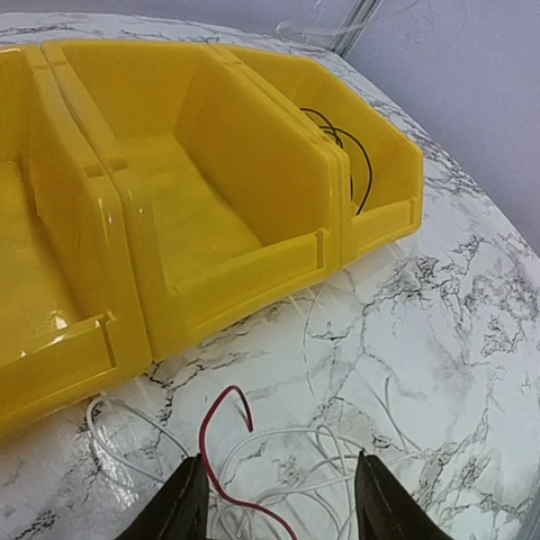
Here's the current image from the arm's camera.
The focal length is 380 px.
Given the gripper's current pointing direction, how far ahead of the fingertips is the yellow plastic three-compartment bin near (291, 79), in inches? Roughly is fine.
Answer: Approx. 11 inches.
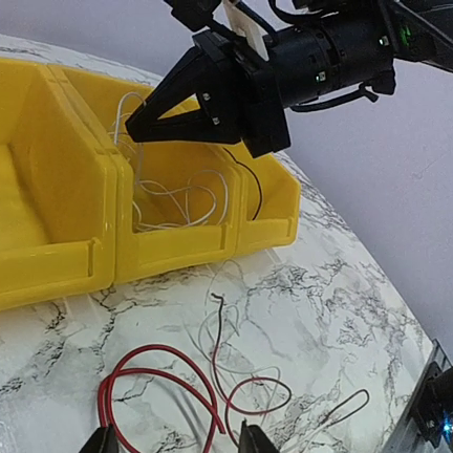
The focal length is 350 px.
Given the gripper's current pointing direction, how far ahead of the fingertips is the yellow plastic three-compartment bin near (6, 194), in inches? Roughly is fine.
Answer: Approx. 7 inches.
